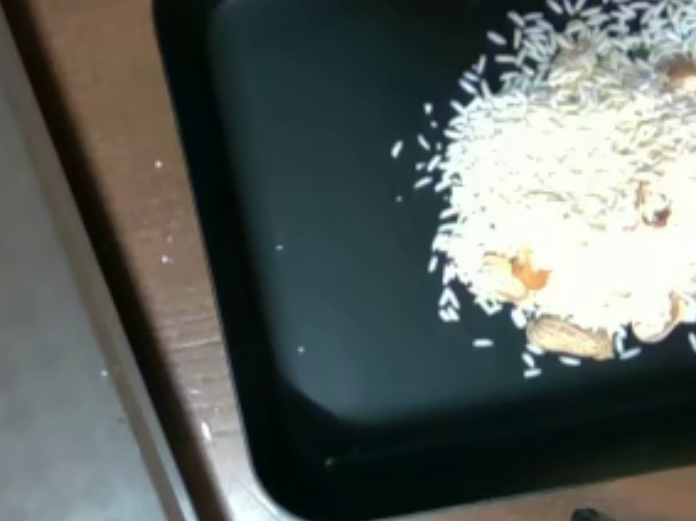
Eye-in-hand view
Input: Range to the point at (517, 487), in inches? Number only.
Output: 10.0
Input: Please report the distance between the lens and the point at (537, 281). (Unit: inches) Number only.
Output: 10.9
Input: What's the camera depth reading for the point at (286, 227), in inches? Number only.
Output: 10.9
